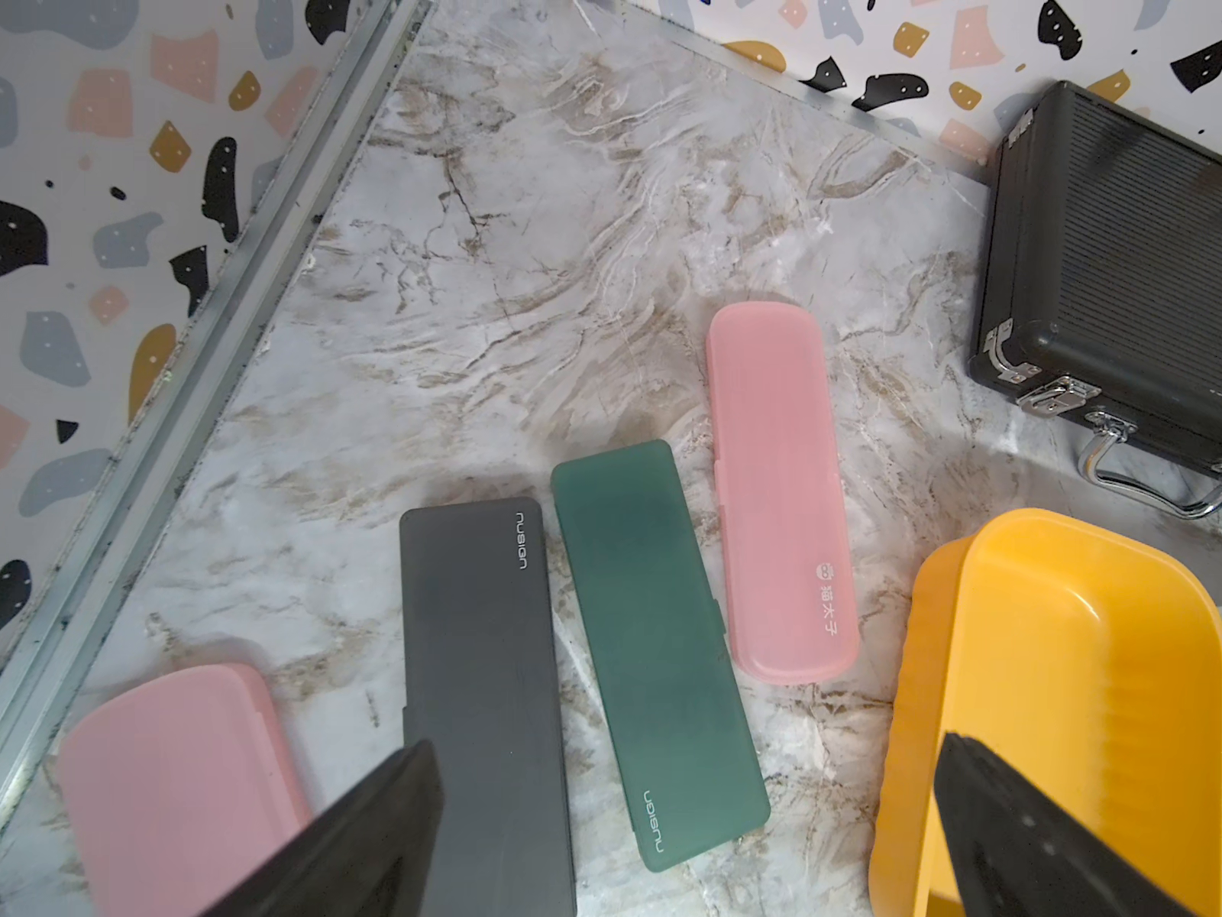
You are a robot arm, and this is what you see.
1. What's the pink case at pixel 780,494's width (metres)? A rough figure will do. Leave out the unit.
0.08
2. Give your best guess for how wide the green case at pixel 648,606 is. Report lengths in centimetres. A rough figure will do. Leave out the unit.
7
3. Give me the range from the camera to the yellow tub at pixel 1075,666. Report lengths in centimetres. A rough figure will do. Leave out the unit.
33
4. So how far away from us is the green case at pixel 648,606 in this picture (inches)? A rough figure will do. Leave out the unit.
11
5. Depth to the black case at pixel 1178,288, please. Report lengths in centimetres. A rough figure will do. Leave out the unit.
34
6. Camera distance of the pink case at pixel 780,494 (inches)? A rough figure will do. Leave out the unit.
12
